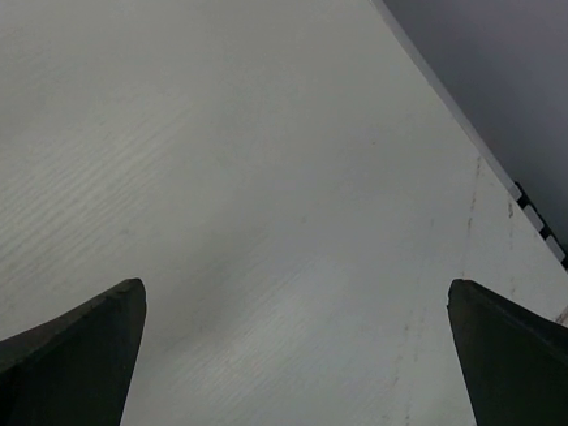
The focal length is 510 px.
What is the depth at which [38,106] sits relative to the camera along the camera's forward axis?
25.3cm

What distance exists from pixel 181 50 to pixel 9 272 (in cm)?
14.1

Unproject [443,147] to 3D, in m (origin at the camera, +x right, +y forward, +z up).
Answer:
(0.101, 0.322, 0.041)

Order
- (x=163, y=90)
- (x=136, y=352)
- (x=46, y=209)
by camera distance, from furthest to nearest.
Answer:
1. (x=163, y=90)
2. (x=46, y=209)
3. (x=136, y=352)

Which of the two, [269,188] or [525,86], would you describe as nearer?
[269,188]

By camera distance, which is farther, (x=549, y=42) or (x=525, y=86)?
(x=525, y=86)

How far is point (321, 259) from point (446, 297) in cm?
8.6

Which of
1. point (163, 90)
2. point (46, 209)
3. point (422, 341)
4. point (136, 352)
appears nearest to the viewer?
point (136, 352)

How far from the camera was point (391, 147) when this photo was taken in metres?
0.310

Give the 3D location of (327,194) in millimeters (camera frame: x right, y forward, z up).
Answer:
(25, 295, 10)

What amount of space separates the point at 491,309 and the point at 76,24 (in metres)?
0.241

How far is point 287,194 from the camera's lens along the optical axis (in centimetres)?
28.8

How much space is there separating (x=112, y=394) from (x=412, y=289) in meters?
0.218

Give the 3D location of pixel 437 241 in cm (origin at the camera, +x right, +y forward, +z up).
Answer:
(9.5, 31.4, -1.8)

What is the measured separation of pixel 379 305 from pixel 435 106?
0.131 metres

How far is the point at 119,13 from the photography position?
26.8 cm

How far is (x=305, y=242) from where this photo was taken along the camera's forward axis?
28.8 centimetres

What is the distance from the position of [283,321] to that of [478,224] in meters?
0.142

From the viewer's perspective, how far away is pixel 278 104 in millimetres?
290

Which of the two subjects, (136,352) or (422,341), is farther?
(422,341)

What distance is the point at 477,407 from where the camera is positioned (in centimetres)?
12.4

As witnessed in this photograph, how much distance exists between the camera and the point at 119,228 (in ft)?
0.851

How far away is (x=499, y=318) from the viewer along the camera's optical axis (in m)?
0.110
